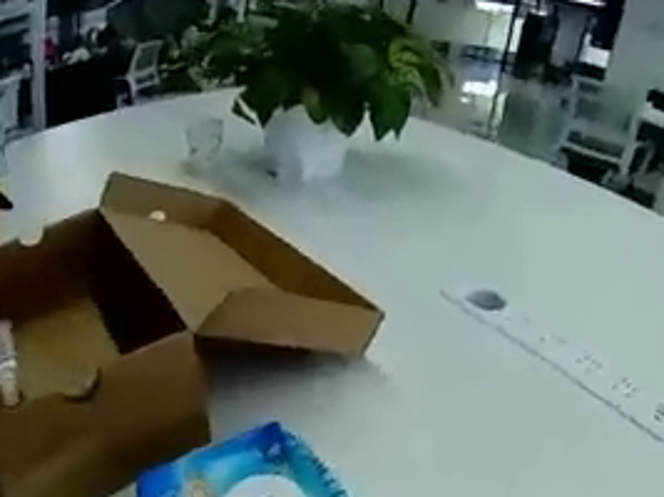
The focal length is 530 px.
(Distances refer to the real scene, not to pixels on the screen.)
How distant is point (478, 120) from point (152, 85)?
341.7 centimetres

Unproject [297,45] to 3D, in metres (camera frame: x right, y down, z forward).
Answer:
(-0.066, -0.298, 0.734)

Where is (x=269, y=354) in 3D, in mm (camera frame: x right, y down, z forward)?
(-53, 86, 437)

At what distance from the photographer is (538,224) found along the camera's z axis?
74.0cm

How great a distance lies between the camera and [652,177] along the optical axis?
296.5 cm

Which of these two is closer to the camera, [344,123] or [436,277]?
[436,277]

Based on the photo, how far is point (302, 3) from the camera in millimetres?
722

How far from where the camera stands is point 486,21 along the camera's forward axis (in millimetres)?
5720

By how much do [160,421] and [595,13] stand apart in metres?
6.397

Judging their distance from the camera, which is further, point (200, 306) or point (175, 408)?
point (200, 306)

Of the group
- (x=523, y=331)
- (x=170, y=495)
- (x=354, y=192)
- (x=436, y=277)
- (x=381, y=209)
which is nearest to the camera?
(x=170, y=495)

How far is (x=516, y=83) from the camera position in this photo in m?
5.565

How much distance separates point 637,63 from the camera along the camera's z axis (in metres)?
4.648

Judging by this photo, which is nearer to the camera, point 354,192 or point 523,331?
point 523,331

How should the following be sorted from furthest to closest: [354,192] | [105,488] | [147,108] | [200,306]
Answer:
[147,108]
[354,192]
[200,306]
[105,488]

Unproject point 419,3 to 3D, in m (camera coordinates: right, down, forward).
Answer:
(0.815, -3.052, 5.930)

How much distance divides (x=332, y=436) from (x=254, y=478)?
0.289ft

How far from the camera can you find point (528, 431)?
0.350m

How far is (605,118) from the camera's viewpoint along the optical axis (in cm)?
296.0

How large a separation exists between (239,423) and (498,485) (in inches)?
7.39

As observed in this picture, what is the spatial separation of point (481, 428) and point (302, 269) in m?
0.220

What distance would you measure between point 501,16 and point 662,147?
343.3 cm

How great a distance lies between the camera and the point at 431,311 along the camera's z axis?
50.1 cm
